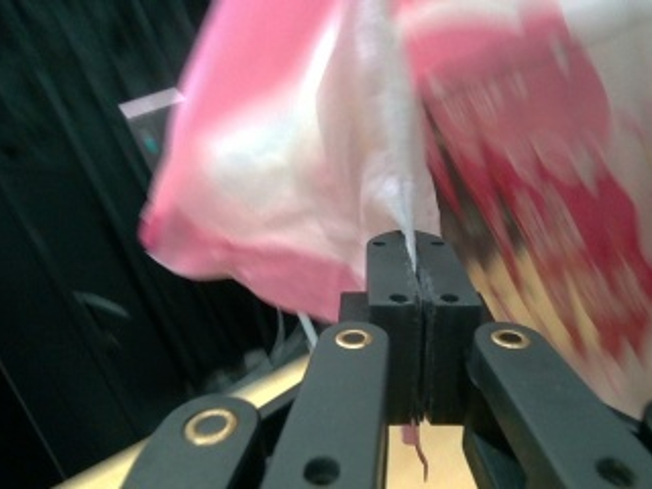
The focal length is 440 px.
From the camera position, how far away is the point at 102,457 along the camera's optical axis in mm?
1344

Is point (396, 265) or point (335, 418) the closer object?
point (335, 418)

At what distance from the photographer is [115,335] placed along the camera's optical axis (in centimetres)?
139.8

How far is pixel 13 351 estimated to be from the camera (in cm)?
125.2

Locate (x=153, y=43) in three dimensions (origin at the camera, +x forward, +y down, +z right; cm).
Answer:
(190.5, -84.0, -71.5)

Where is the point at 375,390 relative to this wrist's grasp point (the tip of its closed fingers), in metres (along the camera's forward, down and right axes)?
(-0.051, 0.013, -0.012)

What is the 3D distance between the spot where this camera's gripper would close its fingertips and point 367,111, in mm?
57

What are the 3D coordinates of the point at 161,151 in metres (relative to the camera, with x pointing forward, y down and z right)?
(1.722, -0.350, -0.615)

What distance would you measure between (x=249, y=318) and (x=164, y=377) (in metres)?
0.455

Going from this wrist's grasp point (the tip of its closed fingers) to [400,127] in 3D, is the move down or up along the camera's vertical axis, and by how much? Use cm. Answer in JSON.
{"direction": "up", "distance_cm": 4.3}

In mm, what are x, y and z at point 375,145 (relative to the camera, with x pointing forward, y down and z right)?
(140, -32, 16)

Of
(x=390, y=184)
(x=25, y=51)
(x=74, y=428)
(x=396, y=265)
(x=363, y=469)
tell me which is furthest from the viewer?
(x=25, y=51)

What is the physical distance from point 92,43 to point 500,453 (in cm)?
221.4

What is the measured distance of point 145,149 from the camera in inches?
67.37

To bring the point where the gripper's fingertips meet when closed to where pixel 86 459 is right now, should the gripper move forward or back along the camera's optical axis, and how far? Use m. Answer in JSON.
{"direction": "forward", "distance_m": 1.206}

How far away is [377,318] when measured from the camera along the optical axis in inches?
3.21

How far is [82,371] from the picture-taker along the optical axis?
52.45 inches

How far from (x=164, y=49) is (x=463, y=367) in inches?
84.13

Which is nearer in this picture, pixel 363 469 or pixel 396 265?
pixel 363 469

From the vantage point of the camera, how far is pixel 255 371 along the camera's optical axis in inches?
79.49

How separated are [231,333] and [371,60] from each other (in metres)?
2.066

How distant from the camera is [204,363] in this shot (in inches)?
82.16

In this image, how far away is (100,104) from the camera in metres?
1.895

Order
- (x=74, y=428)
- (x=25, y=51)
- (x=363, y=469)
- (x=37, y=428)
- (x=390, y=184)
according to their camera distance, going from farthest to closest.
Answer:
1. (x=25, y=51)
2. (x=74, y=428)
3. (x=37, y=428)
4. (x=390, y=184)
5. (x=363, y=469)

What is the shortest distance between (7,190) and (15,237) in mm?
128

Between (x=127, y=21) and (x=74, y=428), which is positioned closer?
(x=74, y=428)

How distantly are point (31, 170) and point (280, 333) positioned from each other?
1131mm
